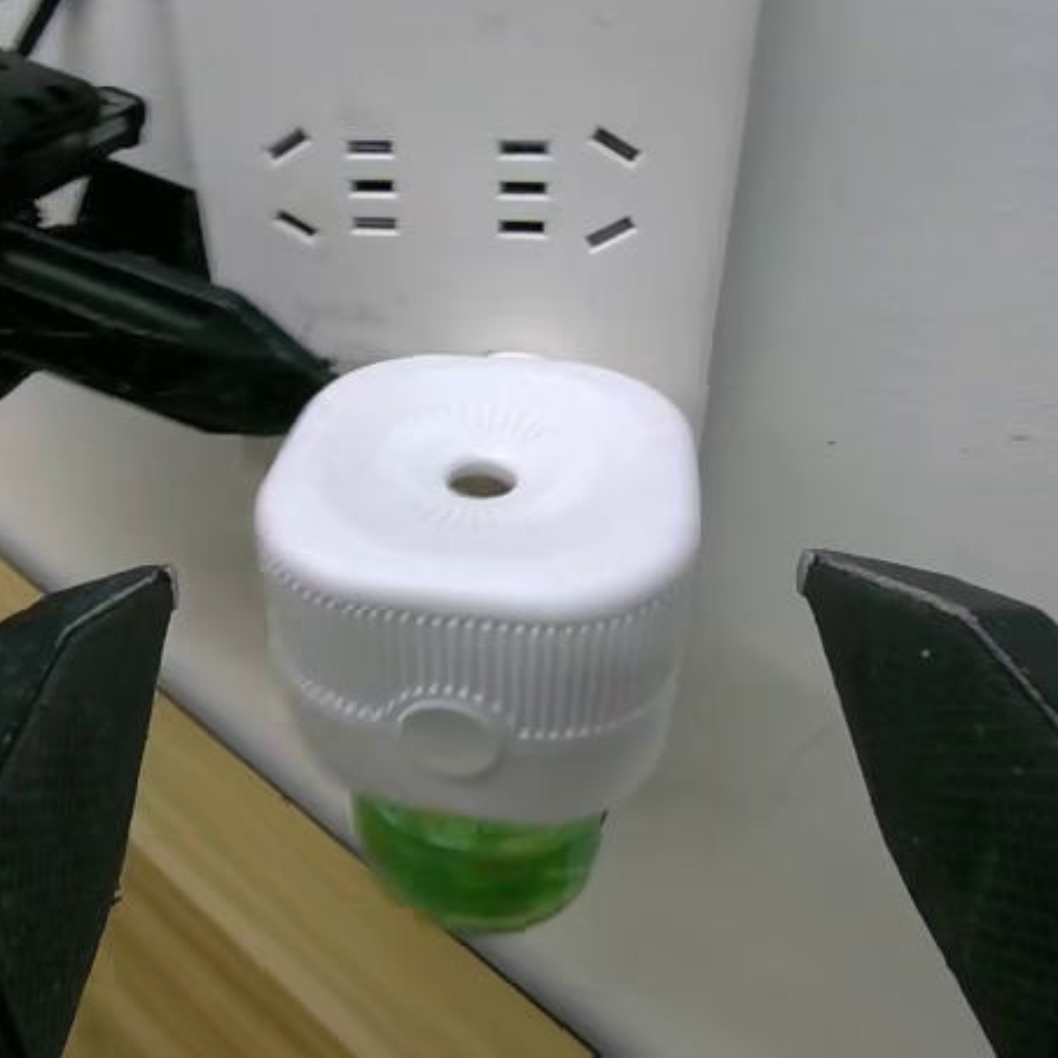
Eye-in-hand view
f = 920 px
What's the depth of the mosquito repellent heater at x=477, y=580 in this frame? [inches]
About 4.0 inches.
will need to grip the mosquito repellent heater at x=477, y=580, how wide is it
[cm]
About 5.0 centimeters.
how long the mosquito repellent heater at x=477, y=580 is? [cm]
About 8.8 centimeters.
